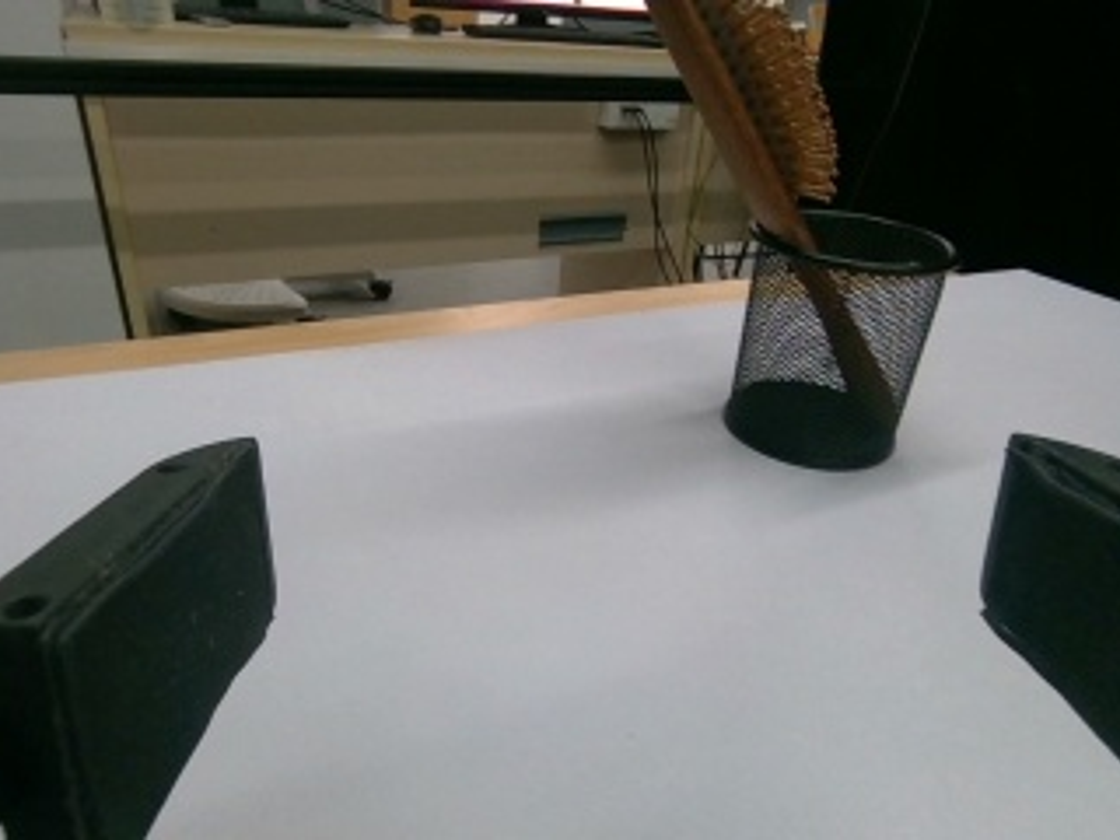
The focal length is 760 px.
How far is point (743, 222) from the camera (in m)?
1.808
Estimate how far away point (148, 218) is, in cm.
129.7
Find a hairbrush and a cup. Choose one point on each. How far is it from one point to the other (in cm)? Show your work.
Hairbrush: pixel (736, 43), depth: about 27.9 cm
Cup: pixel (845, 302), depth: about 31.0 cm
Difference in the image plane: about 10.5 cm
Depth difference = 31.0 - 27.9 = 3.1 cm
Distance = sqrt(difference in the image plane^2 + depth difference^2) = sqrt(10.5^2 + 3.1^2) = 10.9 cm
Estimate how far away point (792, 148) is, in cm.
29.7
